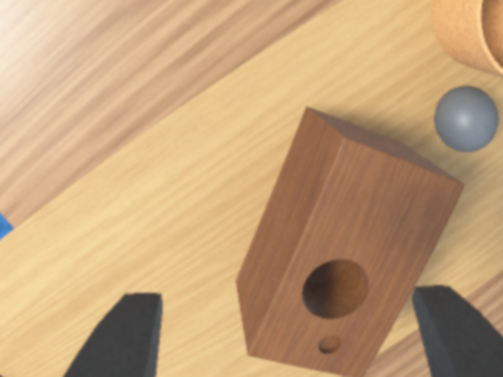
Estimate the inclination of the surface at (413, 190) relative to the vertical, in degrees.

90

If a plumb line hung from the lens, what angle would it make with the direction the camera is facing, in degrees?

20

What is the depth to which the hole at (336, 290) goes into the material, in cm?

3.6

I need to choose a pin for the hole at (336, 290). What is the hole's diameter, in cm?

3.4

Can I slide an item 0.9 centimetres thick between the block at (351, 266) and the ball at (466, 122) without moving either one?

yes

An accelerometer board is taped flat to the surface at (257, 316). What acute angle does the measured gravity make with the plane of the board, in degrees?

1

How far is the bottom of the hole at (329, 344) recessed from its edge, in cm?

0.5

